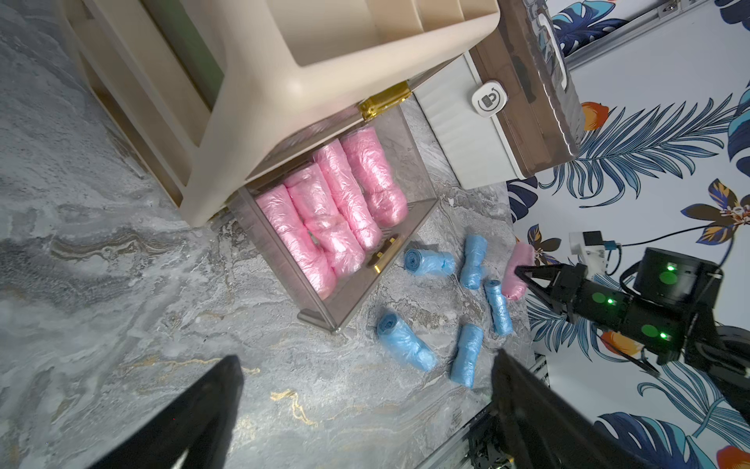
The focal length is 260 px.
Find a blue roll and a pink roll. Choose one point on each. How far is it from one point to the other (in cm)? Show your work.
Blue roll: pixel (410, 350), depth ≈ 38.1 cm
Pink roll: pixel (274, 202), depth ≈ 21.9 cm
Offset across the image ≈ 23.6 cm
Depth offset = 38.1 - 21.9 = 16.2 cm
Total distance = √(offset across the image² + depth offset²) = √(23.6² + 16.2²) = 28.6 cm
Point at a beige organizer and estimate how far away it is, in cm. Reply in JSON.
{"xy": [225, 83], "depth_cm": 8.6}
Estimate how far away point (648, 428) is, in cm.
60.5
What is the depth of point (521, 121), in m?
0.456
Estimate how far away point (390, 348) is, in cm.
37.7
